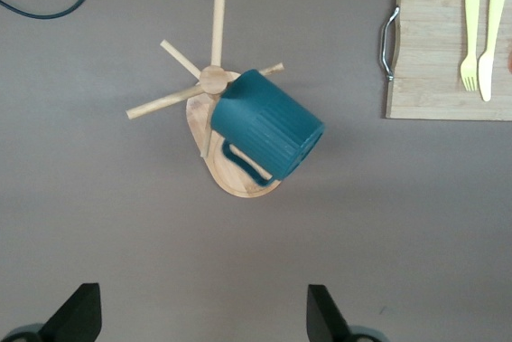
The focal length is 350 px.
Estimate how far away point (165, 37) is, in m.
0.566
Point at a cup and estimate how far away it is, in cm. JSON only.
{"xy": [257, 118], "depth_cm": 34.2}
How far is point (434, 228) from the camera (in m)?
0.632
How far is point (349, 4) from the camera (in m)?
0.564
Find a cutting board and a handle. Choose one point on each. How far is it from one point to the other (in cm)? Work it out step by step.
Cutting board: at (426, 90), depth ≈ 57.4 cm
Handle: at (232, 155), depth ≈ 39.3 cm
Gap in the image plane ≈ 34.5 cm
Depth gap = 57.4 − 39.3 = 18.1 cm
Total distance = √(gap in the image plane² + depth gap²) = √(34.5² + 18.1²) = 39.0 cm
